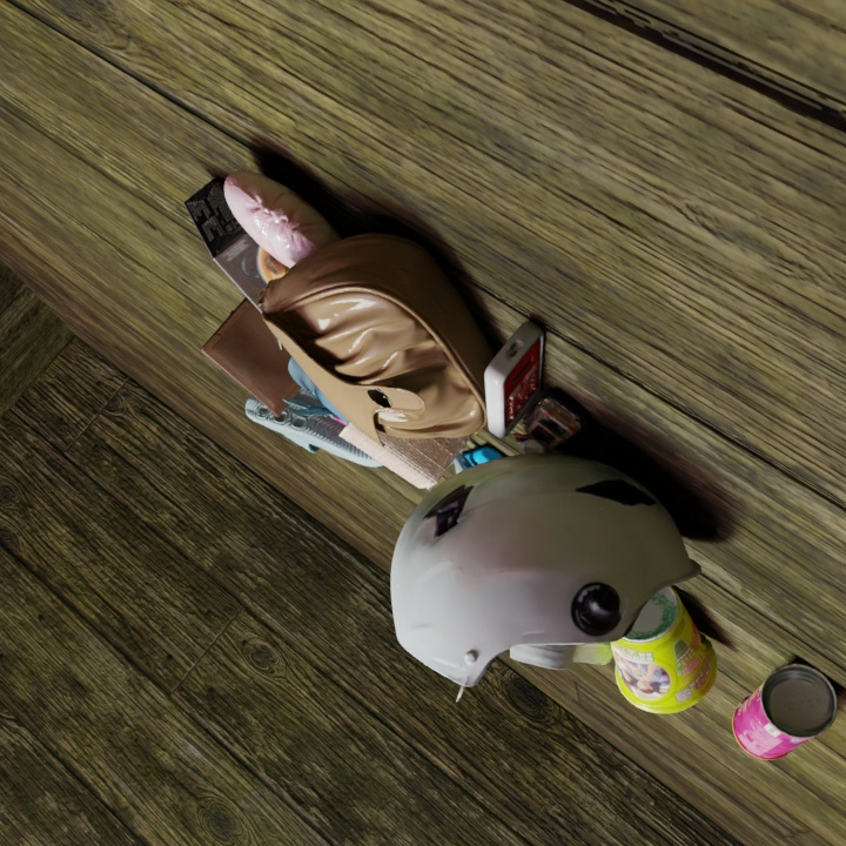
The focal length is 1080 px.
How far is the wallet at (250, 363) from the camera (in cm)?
128.5
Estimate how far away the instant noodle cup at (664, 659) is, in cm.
114.6
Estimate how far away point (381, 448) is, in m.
1.198
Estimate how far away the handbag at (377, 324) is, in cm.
85.7
